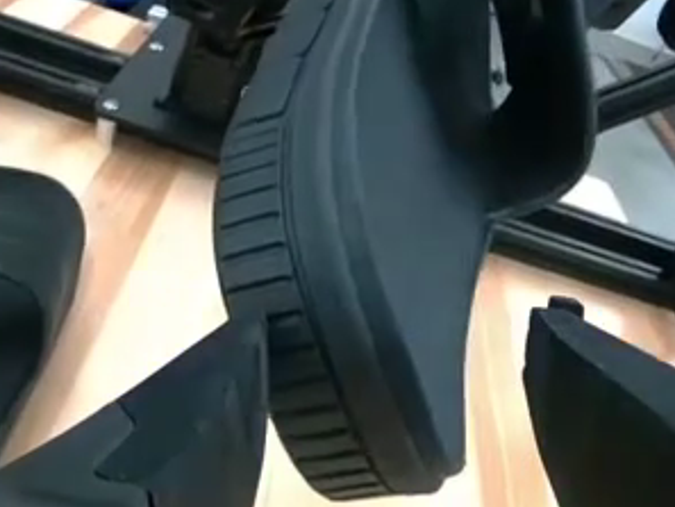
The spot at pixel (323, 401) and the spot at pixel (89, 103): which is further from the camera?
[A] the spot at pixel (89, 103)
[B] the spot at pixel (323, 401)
A
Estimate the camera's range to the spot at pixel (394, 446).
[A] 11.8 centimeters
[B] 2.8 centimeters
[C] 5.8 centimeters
A
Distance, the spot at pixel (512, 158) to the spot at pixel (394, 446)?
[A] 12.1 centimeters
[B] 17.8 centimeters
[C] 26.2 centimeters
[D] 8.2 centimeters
A
